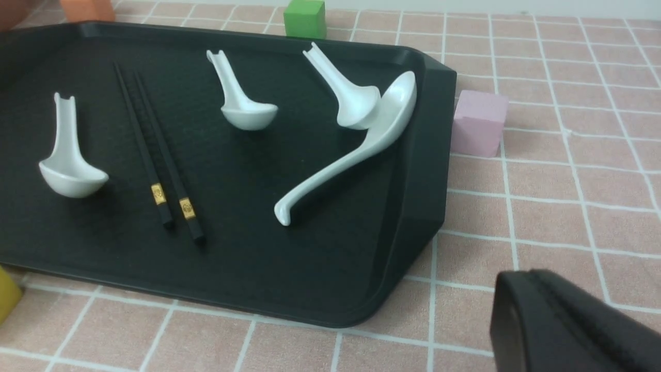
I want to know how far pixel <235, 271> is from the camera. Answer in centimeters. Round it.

28 cm

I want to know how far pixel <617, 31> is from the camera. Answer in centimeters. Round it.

49 cm

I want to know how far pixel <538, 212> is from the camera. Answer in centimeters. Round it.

31 cm

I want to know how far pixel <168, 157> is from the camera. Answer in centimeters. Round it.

36 cm

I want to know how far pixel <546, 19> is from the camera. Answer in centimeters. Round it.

51 cm

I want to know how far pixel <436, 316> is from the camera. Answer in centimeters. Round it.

26 cm

